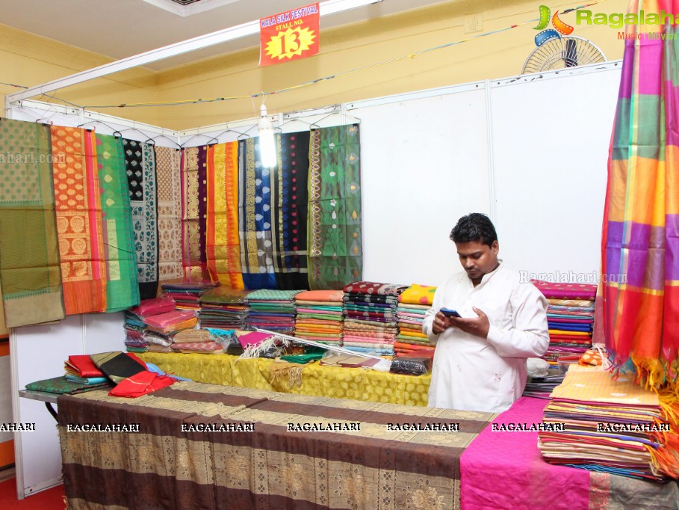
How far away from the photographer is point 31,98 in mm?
4558

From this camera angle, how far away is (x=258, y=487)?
2.06 m

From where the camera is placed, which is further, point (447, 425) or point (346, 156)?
point (346, 156)

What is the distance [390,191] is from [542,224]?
101cm

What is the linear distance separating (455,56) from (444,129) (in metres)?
0.92

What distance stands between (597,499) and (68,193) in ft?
11.7

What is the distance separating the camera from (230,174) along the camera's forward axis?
14.1 ft

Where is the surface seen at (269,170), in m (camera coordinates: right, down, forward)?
(-0.52, -0.62, 4.14)

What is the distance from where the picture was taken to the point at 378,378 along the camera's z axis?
3.17m

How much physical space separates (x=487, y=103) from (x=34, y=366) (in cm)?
338

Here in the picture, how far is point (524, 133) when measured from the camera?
3.35m

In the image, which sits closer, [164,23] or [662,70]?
[662,70]

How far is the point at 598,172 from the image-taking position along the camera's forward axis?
10.3ft

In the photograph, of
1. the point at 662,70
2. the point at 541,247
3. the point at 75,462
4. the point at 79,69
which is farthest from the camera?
the point at 79,69

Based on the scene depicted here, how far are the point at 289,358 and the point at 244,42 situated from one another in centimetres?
298

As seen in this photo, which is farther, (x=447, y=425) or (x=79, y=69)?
(x=79, y=69)

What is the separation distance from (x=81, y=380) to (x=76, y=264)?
119 cm

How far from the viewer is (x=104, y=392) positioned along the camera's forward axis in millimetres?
2759

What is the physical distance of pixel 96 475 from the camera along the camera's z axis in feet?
8.31

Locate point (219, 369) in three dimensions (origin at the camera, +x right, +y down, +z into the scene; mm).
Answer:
(-807, 764, 3760)

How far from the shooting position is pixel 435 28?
4267 millimetres

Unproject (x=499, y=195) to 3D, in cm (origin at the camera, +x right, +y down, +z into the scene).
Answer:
(97, -36, 342)

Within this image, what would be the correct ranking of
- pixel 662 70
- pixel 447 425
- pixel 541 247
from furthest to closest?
1. pixel 541 247
2. pixel 447 425
3. pixel 662 70
